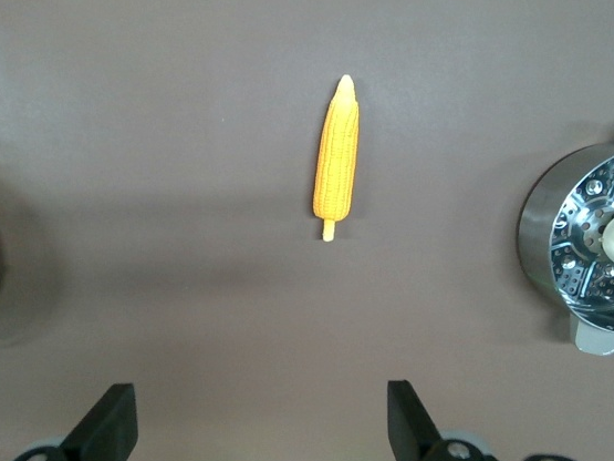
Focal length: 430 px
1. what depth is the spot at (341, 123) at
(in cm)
53.7 cm
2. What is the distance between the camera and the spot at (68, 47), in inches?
21.4 in
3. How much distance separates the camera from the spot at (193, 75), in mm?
555 mm
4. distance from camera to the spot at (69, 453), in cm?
11.0 cm
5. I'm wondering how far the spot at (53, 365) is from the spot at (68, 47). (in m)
0.461 m
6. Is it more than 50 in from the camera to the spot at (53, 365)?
No
